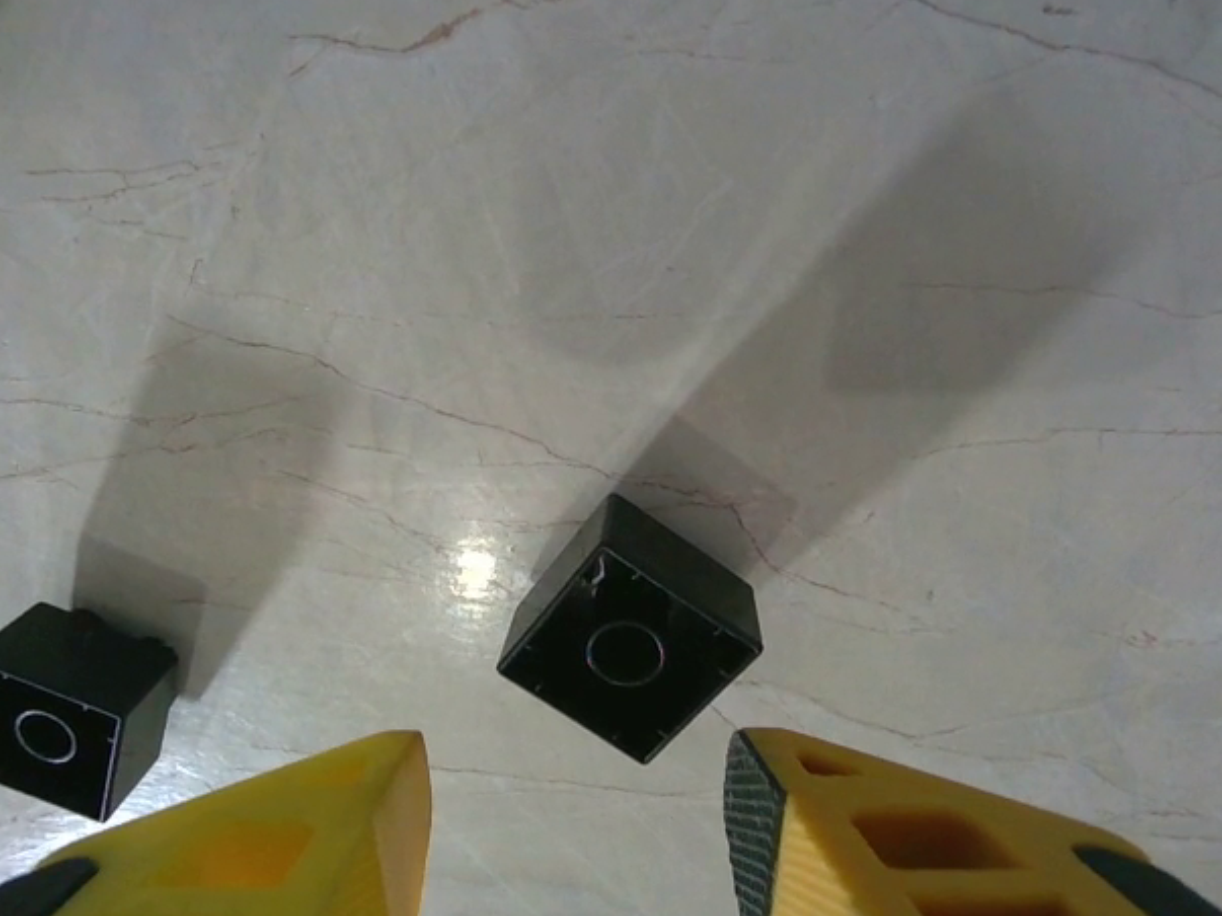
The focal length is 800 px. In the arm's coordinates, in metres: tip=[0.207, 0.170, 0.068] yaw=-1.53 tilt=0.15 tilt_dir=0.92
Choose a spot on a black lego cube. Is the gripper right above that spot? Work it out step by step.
Black lego cube: at (637, 627)
Spot straight below the gripper: (604, 610)
Gap right in the image ≈ 0.006 m
Gap up in the image ≈ -0.003 m
Image right, in the arm's axes = (cos(yaw), sin(yaw)) = (cos(-1.53), sin(-1.53)) = (0.041, -0.999)
Image up, in the arm's axes = (-sin(yaw), cos(yaw)) = (0.999, 0.041)
Move = gap right · image right + gap up · image up = 0.006 · (0.041, -0.999) + (-0.003) · (0.999, 0.041) = (-0.003, -0.006) m
Target = tip + move = (0.207, 0.170) + (-0.003, -0.006) = (0.204, 0.164) m
Length of the move = √((-0.003)² + (-0.006)²) = 0.007 m
Lined up (within 0.02 m)? 0.007 < 0.02, so yes
